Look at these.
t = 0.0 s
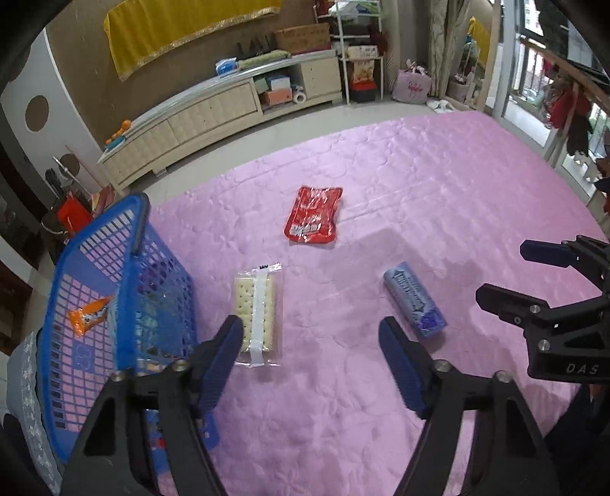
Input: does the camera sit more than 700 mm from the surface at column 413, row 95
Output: Yes
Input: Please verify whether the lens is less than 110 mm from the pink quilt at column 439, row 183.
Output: No
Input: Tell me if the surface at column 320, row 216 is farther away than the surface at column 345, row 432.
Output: Yes
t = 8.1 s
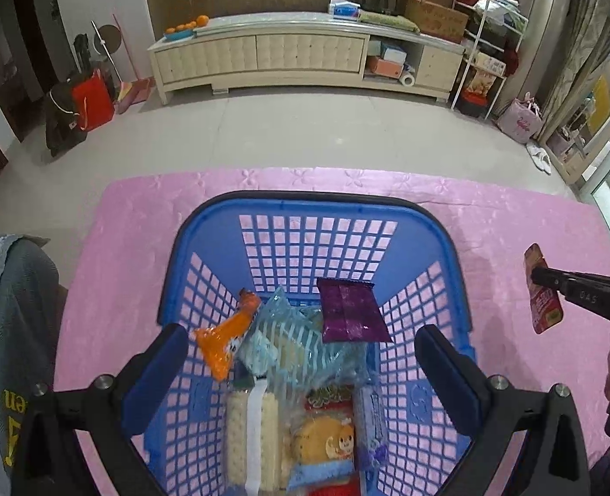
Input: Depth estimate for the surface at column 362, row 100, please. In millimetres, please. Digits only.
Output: 1091
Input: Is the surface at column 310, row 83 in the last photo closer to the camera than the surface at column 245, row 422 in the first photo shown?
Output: No
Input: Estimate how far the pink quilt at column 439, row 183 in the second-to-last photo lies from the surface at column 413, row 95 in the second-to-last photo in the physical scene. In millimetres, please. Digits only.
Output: 1379
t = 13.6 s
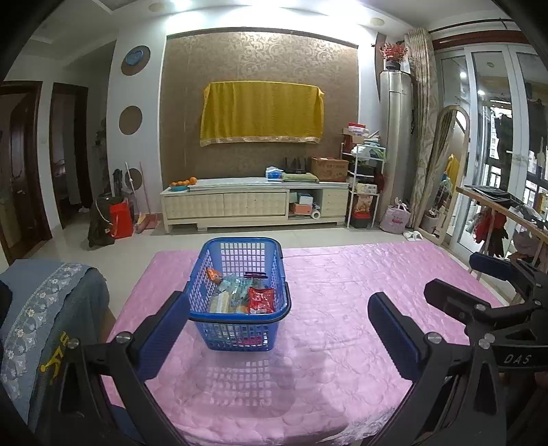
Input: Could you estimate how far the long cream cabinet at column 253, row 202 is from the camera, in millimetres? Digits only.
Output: 1570
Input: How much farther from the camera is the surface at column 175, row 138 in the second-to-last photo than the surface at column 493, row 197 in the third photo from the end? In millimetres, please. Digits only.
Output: 719
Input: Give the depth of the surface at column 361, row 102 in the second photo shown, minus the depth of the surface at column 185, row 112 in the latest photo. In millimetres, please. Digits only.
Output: -384
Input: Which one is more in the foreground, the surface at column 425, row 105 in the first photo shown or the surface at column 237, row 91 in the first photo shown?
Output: surface at column 237, row 91 in the first photo shown
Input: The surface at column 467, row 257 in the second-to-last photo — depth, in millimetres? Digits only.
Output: 262
